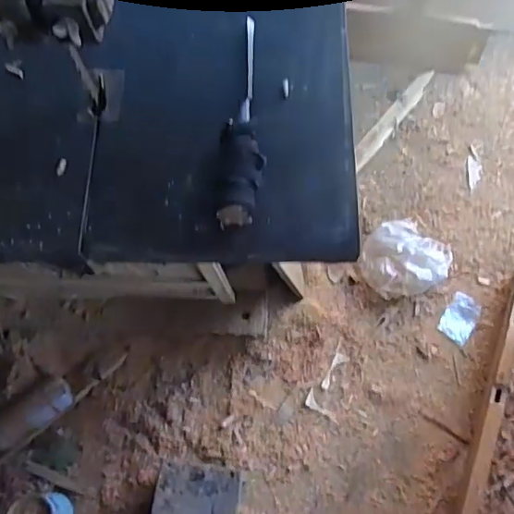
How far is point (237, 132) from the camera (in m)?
0.565
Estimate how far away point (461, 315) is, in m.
1.360
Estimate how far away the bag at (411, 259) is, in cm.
139.3
